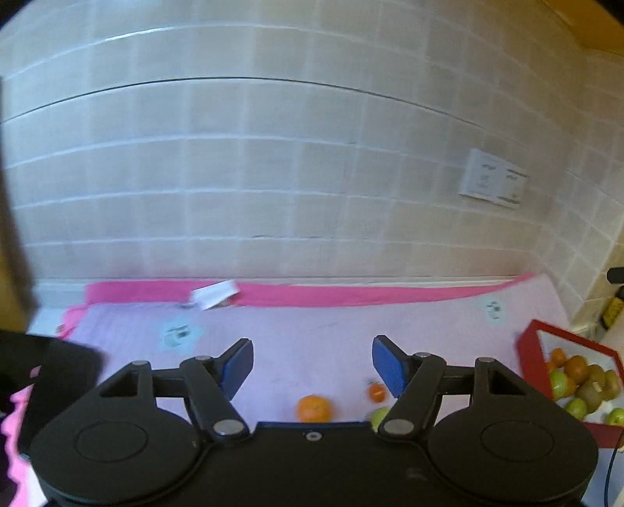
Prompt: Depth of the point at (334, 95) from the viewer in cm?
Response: 32.9 centimetres

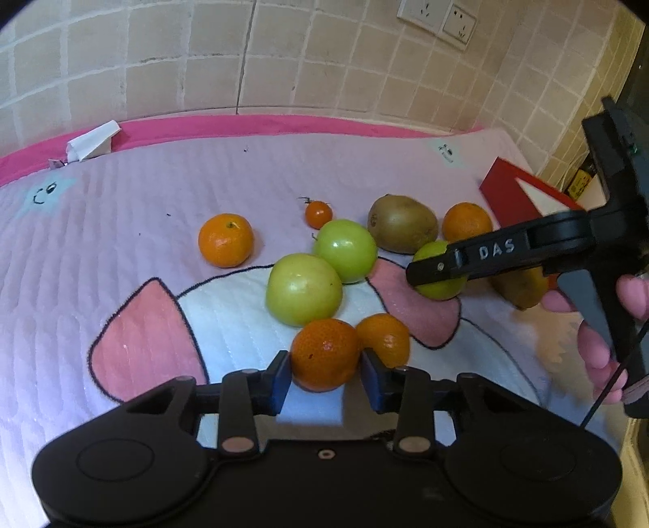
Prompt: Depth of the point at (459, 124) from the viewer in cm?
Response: 55.5 centimetres

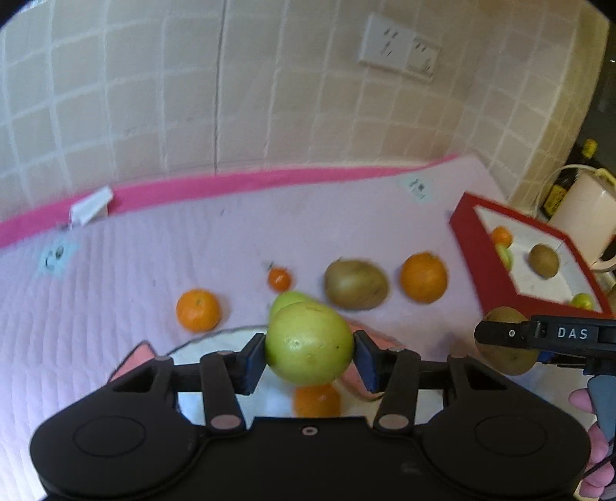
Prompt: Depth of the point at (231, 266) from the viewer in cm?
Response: 30.6 centimetres

